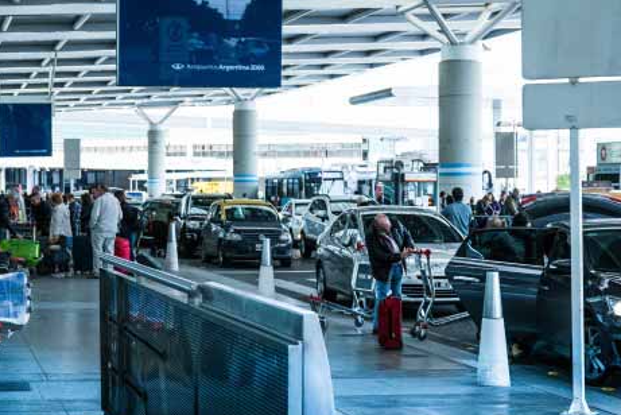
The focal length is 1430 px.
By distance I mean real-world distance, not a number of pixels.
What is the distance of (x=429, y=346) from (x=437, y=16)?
25.0 metres

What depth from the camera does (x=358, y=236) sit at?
22521mm

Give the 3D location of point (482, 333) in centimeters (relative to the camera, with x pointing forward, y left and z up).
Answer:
(1309, -157, -115)

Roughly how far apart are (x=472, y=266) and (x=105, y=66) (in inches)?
1748

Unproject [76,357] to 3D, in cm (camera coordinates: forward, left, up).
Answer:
(1468, 240, -154)

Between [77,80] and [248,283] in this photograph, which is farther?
[77,80]

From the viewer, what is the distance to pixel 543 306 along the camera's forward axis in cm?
1443

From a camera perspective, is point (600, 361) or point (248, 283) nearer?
point (600, 361)

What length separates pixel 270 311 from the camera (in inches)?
218

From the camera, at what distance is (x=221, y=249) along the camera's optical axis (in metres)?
35.6

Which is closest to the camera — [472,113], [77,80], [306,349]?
[306,349]

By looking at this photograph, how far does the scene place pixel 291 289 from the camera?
2724 centimetres

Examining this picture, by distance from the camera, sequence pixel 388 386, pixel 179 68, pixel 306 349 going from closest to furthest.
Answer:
pixel 306 349, pixel 388 386, pixel 179 68

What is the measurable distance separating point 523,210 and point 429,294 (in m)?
4.24

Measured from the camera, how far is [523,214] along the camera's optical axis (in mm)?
19405

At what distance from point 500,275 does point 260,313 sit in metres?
10.2

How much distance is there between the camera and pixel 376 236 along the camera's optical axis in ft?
57.3

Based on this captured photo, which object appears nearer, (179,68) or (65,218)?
(179,68)

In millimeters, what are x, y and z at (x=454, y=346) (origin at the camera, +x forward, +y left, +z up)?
(16973, -1706, -1650)

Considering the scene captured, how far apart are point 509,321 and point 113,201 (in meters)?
13.8

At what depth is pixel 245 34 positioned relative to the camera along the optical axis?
623 inches

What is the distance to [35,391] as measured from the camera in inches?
478

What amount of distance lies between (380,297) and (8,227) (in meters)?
14.0
